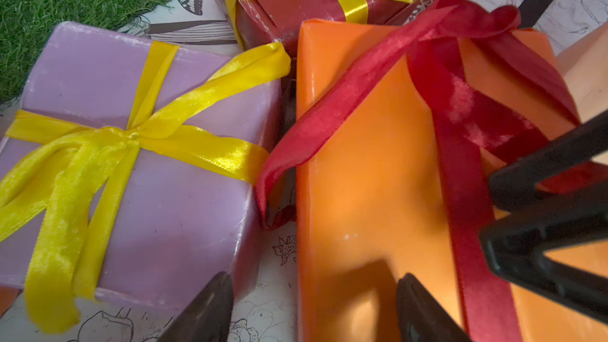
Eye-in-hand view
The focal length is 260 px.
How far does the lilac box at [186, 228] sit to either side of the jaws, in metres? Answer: 0.06 metres to the left
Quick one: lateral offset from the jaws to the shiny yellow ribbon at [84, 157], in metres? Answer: 0.11 metres to the left
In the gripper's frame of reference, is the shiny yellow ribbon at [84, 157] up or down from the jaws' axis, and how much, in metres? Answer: 0.03 metres up
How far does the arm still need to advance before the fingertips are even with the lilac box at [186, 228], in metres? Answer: 0.03 metres
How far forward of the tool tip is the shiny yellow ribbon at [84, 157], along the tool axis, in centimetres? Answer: 4 centimetres
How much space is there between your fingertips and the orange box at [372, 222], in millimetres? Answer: 31 millimetres
